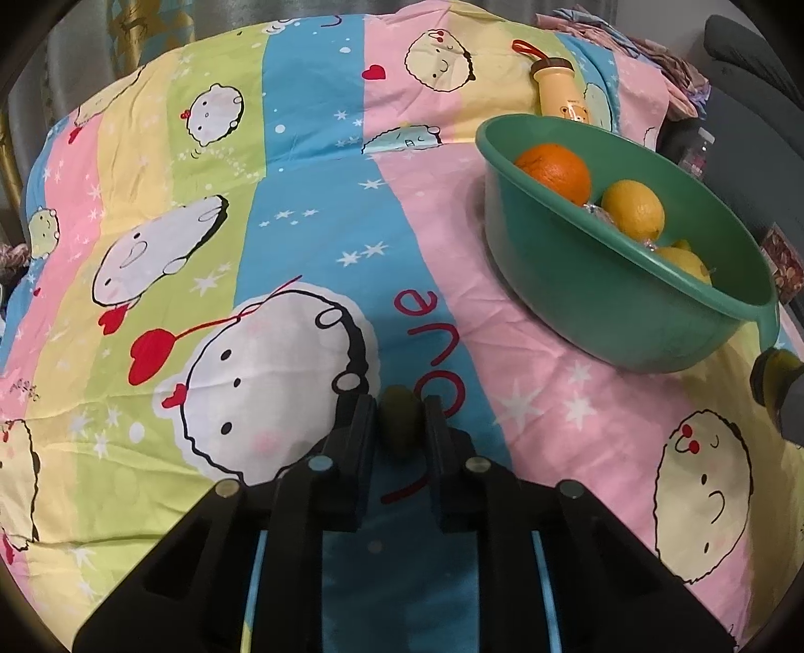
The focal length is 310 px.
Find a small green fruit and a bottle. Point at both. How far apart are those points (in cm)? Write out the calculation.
Small green fruit: at (400, 427), depth ≈ 11.0 cm
Bottle: at (558, 91), depth ≈ 26.9 cm
Gap across the image ≈ 39.5 cm
Depth gap = 26.9 − 11.0 = 15.9 cm
Distance = √(gap across the image² + depth gap²) = √(39.5² + 15.9²) = 42.6 cm
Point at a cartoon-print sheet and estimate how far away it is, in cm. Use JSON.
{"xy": [282, 211], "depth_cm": 22.5}
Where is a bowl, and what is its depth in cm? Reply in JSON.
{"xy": [603, 302], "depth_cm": 10.3}
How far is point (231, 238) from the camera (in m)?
0.205
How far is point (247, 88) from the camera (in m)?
0.237
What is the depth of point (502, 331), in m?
0.151
